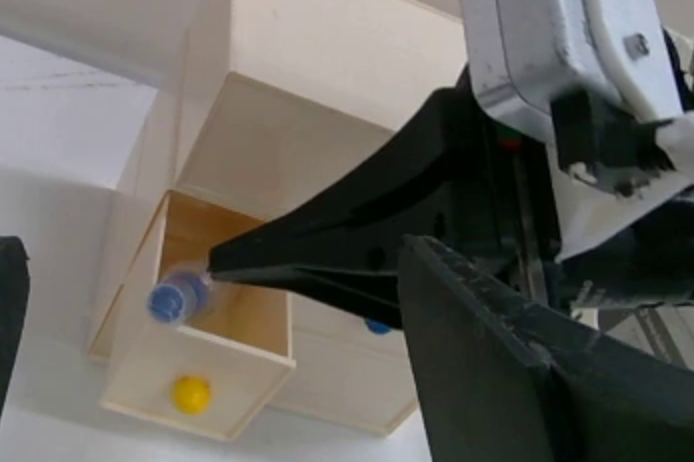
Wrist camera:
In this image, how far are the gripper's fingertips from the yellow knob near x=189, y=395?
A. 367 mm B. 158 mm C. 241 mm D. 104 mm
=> C. 241 mm
